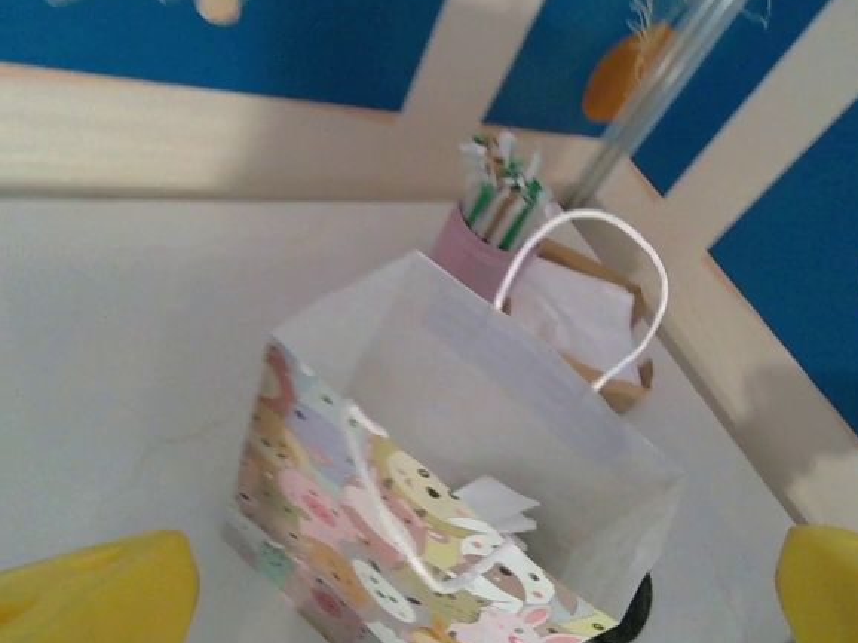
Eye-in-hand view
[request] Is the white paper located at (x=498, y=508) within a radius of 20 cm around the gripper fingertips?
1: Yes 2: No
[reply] 2
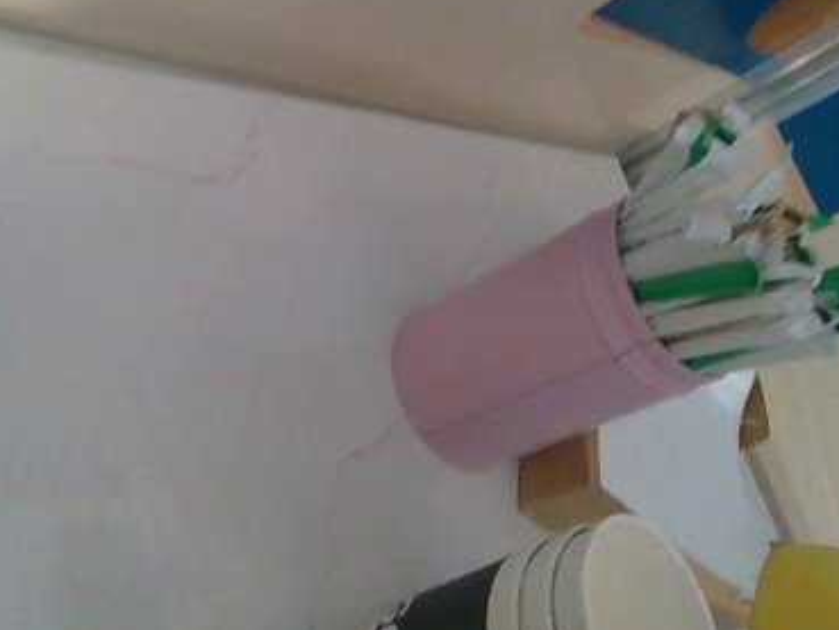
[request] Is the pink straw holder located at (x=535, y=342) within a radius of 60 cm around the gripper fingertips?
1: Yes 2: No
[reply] 1
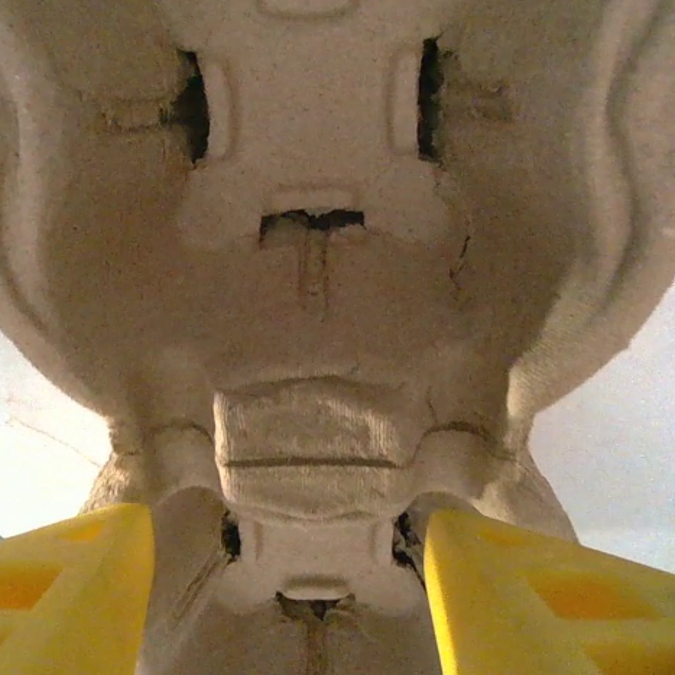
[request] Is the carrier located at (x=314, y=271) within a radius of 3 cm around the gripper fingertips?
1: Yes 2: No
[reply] 2
